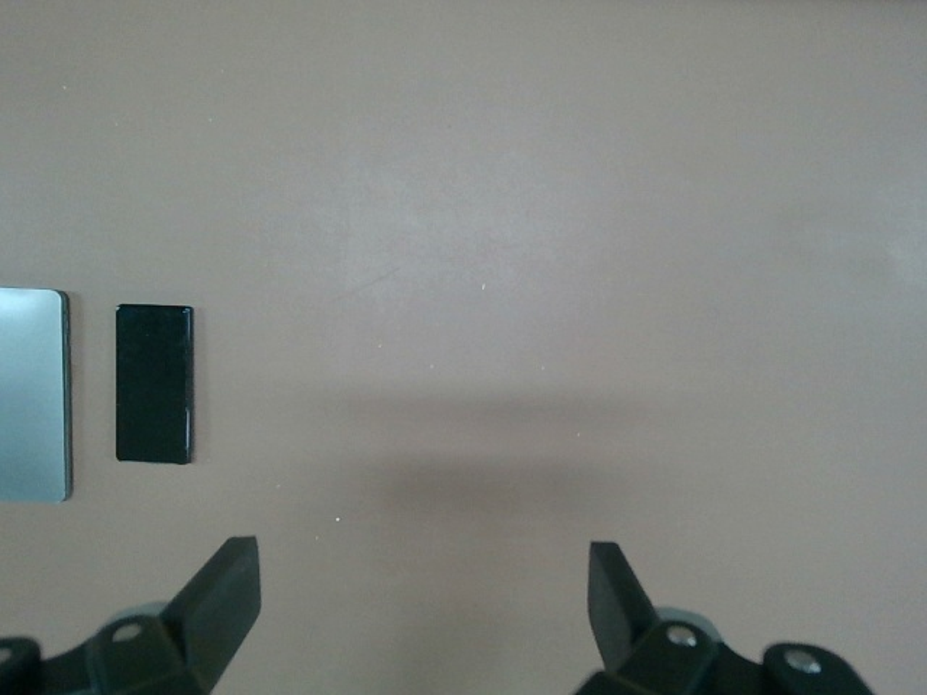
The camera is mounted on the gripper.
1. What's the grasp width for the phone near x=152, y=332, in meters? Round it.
0.07 meters
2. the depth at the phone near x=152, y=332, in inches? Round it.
21 inches
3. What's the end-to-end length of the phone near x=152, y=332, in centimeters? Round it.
15 centimeters
